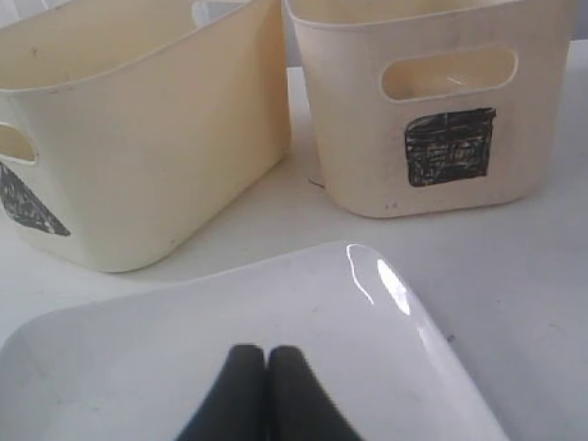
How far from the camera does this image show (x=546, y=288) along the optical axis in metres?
0.382

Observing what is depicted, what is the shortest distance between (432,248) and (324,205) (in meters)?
0.099

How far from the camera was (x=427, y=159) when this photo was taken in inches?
16.11

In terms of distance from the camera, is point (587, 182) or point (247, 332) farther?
point (587, 182)

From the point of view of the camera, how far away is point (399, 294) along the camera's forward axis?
0.377 metres

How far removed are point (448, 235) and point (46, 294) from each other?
28.5 cm

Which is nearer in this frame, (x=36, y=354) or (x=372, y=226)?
(x=36, y=354)

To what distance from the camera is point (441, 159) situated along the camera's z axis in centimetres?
40.9

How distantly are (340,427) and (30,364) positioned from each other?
33.6 centimetres

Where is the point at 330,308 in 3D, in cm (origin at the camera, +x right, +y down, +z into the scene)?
(2.2, 5.4, 38.8)

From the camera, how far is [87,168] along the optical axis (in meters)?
0.384

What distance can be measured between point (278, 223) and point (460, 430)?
21.8cm

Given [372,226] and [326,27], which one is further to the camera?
[372,226]

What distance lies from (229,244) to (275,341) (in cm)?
11.4

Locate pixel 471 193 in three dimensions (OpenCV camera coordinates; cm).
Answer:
(11.9, -1.8, 43.3)

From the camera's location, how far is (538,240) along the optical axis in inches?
16.44

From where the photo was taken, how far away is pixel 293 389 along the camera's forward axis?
0.097 m

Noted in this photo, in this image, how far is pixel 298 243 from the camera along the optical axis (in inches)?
17.80

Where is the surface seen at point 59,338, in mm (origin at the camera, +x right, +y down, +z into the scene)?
(-146, 73, 385)

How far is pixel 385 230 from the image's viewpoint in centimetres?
44.9

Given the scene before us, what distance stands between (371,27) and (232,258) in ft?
0.618
